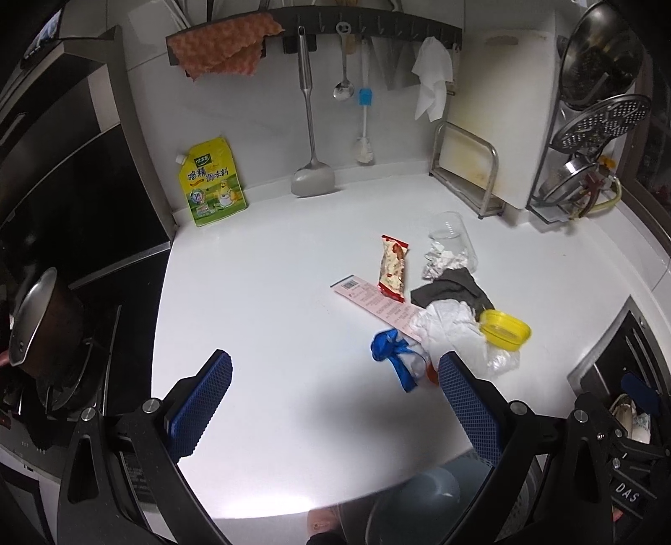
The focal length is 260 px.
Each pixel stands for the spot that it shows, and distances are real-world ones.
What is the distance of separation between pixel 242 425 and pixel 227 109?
54.0 centimetres

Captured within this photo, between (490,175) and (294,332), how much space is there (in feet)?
1.548

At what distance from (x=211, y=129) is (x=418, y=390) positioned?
0.578 meters

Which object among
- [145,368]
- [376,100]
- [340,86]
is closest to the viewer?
[145,368]

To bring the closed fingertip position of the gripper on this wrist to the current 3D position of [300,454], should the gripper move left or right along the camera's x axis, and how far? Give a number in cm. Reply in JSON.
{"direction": "left", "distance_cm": 3.8}

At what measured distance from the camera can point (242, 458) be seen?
0.223m

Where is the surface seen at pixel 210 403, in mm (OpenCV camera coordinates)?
(-49, 48, 84)

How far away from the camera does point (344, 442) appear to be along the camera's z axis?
238 millimetres

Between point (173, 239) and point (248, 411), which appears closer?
point (248, 411)

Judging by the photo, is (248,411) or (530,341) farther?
(530,341)

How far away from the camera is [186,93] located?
0.335m

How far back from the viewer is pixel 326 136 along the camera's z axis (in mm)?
501

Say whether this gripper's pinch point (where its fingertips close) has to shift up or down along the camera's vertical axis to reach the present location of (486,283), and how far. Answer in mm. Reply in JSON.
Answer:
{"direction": "up", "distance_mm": 29}

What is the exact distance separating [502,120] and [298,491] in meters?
0.669

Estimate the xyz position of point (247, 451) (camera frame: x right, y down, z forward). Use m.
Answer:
(-0.099, 0.193, 0.229)

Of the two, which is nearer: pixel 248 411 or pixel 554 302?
pixel 248 411

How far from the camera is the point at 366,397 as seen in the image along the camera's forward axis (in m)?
0.273

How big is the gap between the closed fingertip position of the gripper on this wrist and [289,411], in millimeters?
184

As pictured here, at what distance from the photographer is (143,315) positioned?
35.7 centimetres

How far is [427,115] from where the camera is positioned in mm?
507

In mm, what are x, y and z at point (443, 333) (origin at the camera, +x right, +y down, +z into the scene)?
(122, 60, 268)

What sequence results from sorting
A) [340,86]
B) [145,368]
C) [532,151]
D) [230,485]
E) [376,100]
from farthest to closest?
[376,100] → [340,86] → [532,151] → [145,368] → [230,485]

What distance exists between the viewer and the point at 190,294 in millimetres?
385

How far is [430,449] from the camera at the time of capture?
8.83 inches

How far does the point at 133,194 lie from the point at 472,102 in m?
0.738

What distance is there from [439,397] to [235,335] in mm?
279

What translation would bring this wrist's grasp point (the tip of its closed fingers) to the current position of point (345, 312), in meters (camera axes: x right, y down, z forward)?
(0.014, 0.010, 0.223)
